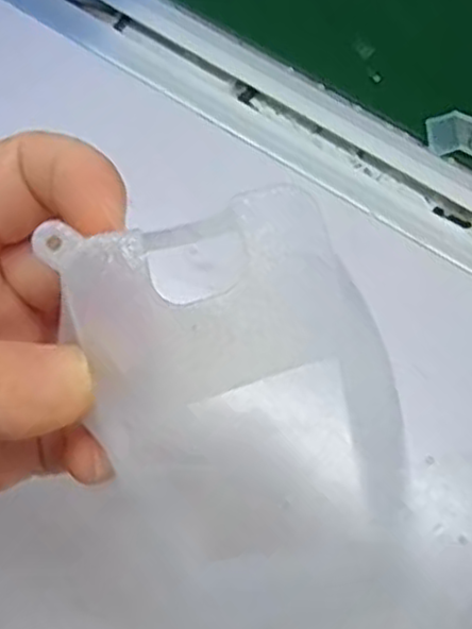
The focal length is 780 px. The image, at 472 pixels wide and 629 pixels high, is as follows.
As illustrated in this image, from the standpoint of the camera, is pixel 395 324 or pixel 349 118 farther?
pixel 349 118

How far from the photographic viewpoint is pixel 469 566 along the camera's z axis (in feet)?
0.899

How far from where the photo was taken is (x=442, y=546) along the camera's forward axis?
10.86 inches

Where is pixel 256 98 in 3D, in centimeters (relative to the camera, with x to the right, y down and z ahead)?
(0.9, -9.6, 34.1)

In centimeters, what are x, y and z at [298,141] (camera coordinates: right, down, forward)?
(2.7, -7.4, 33.2)

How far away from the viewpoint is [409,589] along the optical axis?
273 mm

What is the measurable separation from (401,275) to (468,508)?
0.088 meters

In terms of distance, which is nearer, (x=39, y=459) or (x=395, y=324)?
(x=39, y=459)

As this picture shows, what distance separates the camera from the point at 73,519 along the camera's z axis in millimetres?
273

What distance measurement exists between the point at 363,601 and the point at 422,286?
0.116 m

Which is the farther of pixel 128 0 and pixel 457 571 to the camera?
pixel 128 0

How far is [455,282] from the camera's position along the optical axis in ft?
0.996

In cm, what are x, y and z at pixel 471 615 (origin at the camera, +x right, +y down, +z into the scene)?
(8.0, 10.2, 26.9)

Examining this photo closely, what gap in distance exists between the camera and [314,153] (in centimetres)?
32.9

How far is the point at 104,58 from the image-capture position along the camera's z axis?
347 mm

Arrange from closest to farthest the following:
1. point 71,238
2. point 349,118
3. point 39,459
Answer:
point 71,238 < point 39,459 < point 349,118

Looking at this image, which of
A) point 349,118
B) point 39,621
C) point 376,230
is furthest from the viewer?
point 349,118

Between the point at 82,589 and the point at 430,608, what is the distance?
11.8cm

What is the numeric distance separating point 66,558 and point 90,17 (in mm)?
234

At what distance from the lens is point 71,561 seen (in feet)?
0.891

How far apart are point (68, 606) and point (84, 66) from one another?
0.225m

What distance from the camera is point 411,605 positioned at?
0.890ft

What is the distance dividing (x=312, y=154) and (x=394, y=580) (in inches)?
6.71
